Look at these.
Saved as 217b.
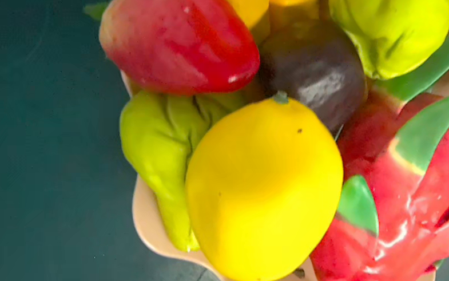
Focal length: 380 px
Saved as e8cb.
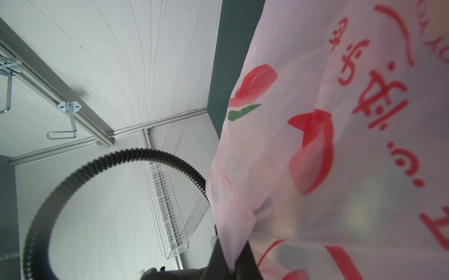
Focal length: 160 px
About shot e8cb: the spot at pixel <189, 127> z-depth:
99.3 centimetres
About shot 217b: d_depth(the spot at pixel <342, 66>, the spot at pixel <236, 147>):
2.8 centimetres
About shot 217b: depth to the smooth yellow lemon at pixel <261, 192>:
15.3 centimetres
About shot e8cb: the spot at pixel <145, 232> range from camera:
75.2 centimetres
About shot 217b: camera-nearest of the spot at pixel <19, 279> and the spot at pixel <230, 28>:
the spot at pixel <230, 28>
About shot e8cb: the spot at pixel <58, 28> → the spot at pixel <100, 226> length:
73.8 centimetres
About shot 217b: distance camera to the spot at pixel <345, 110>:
19.3 centimetres
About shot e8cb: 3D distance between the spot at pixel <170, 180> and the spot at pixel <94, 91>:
49.4 centimetres
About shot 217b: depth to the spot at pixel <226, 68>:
16.8 centimetres
